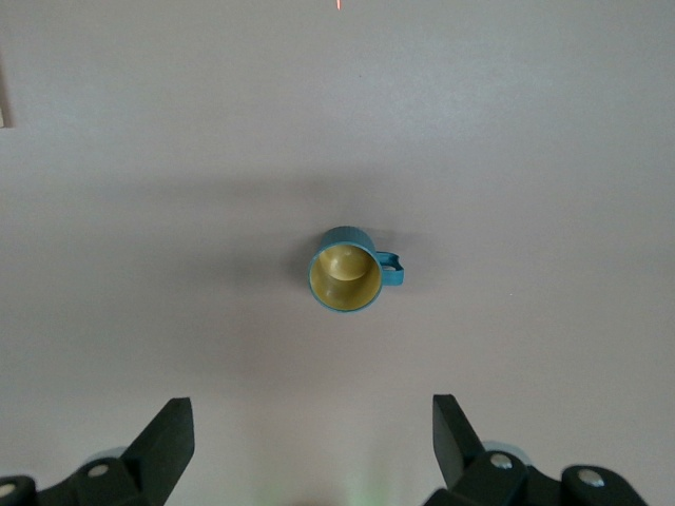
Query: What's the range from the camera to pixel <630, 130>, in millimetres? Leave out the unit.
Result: 479
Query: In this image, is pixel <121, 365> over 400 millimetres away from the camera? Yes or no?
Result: Yes
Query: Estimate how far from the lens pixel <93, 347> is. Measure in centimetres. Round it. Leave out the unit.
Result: 60
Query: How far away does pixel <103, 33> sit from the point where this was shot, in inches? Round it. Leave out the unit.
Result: 19
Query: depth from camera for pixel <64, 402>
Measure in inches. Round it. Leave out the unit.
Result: 25
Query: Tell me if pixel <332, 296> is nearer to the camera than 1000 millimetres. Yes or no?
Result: Yes
